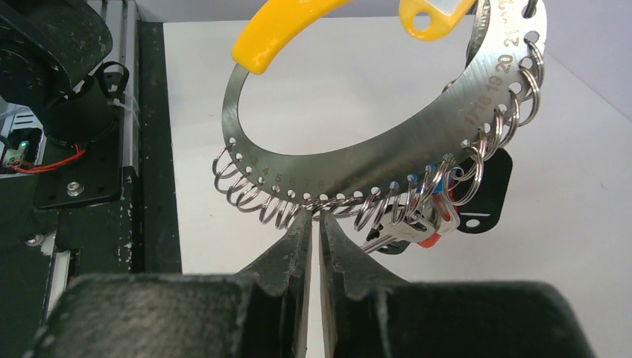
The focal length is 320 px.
[INFO] distance from fingertips to the silver numbered arc plate at column 363, row 167: 0.035 metres.
[INFO] distance from fingertips to the yellow handle at column 444, row 22: 0.095 metres.
